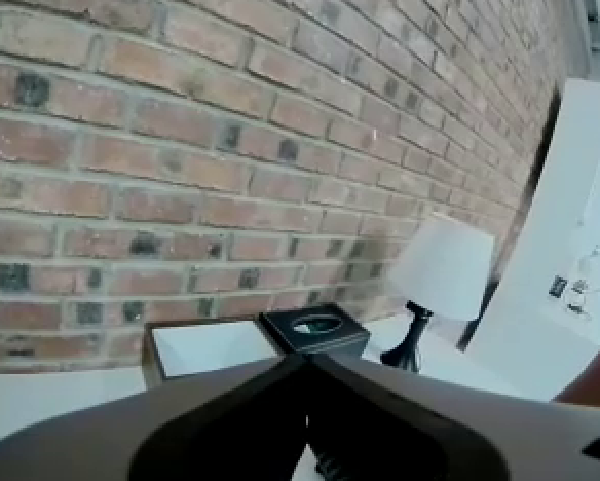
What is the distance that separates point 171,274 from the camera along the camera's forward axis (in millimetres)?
469

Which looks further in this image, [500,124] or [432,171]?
[500,124]

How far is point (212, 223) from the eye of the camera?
18.58 inches

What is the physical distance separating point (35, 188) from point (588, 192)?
1.871 metres

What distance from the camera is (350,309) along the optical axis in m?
0.807

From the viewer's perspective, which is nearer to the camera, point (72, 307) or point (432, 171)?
point (72, 307)

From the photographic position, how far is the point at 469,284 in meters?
0.588

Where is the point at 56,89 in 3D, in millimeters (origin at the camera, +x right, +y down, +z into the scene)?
(-282, -165, 275)

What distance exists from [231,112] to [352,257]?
1.448 feet

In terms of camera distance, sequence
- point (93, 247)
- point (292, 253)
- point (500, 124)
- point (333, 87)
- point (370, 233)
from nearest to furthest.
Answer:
point (93, 247) → point (333, 87) → point (292, 253) → point (370, 233) → point (500, 124)

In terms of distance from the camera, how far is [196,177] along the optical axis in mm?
425

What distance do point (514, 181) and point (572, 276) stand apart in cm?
87.6

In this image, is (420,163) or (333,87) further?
(420,163)

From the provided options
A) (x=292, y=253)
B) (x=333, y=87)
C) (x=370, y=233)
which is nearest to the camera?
(x=333, y=87)

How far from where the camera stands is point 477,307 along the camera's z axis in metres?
0.607

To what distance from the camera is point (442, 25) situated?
0.581 m

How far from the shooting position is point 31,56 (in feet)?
0.793

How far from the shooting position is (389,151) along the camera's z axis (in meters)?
0.645

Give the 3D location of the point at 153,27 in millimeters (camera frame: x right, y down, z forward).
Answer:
(-182, -254, 302)

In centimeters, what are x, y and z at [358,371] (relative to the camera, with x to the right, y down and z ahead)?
(2.0, 4.5, 10.2)

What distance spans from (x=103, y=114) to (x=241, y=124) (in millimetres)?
190

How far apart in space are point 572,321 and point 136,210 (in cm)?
193.2

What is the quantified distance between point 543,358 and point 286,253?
1.514m
